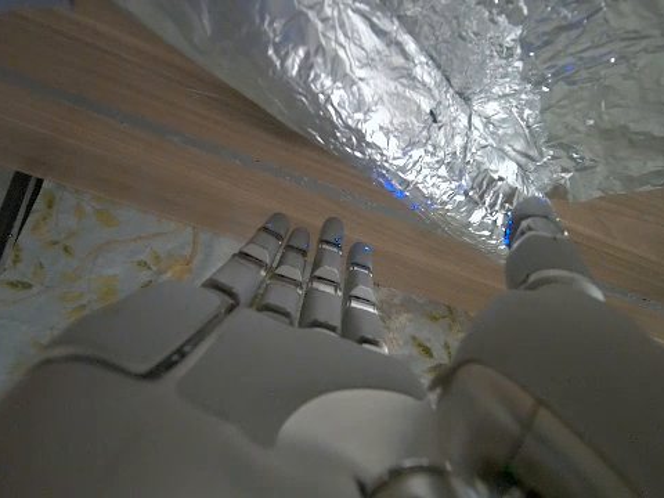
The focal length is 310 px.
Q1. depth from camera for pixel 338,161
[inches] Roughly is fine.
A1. Approx. 10 inches

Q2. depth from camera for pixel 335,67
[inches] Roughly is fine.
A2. Approx. 5 inches

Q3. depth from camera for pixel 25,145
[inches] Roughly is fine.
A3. Approx. 15 inches

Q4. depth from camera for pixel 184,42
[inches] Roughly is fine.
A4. Approx. 5 inches

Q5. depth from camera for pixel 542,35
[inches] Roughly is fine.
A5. Approx. 5 inches

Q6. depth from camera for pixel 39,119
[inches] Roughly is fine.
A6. Approx. 12 inches

